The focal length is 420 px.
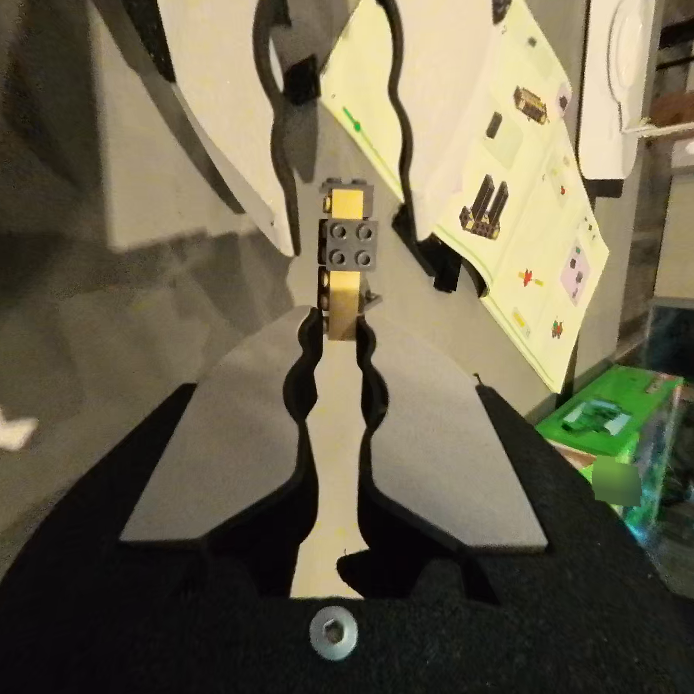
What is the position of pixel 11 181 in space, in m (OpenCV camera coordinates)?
(-0.103, -0.051, 0.124)

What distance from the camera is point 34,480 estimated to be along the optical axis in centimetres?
14.1

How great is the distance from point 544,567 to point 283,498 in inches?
1.60

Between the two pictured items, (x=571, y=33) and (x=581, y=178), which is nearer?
(x=571, y=33)

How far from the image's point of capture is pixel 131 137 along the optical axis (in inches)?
5.67

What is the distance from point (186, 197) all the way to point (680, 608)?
53.54 inches

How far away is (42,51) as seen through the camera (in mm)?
124

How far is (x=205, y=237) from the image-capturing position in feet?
0.550

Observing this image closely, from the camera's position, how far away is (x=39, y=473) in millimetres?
142

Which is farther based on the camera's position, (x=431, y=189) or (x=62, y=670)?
(x=431, y=189)

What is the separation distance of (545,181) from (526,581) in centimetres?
36.7

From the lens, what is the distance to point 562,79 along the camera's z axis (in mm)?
313

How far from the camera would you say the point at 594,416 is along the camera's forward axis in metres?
0.434

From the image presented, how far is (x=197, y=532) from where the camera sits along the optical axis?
0.209ft

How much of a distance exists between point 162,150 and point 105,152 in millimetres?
20

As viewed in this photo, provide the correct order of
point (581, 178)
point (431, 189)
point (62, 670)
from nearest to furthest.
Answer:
point (62, 670)
point (431, 189)
point (581, 178)

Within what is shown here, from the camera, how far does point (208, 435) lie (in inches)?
3.18

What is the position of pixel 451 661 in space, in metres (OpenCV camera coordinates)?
(0.012, 0.036, 0.048)

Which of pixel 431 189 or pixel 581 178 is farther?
pixel 581 178

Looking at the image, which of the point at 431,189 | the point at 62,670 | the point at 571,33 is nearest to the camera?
the point at 62,670

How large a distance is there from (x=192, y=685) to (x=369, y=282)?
206mm

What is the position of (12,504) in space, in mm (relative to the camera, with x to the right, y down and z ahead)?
(-113, 53, 138)

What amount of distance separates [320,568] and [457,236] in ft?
0.725
